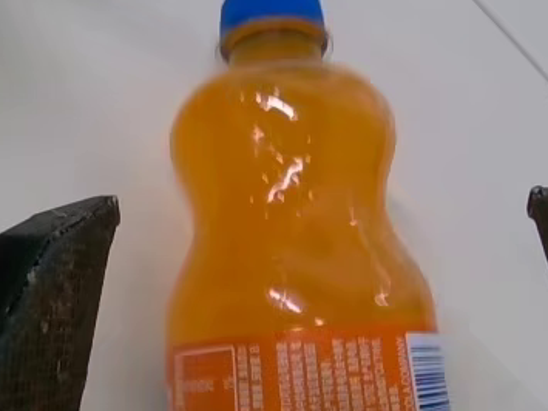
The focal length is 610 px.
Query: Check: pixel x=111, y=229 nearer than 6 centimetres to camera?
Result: No
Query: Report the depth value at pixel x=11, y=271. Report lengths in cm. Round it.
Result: 7
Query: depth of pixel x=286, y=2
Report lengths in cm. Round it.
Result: 16
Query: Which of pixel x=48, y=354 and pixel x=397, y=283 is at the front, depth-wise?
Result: pixel x=48, y=354
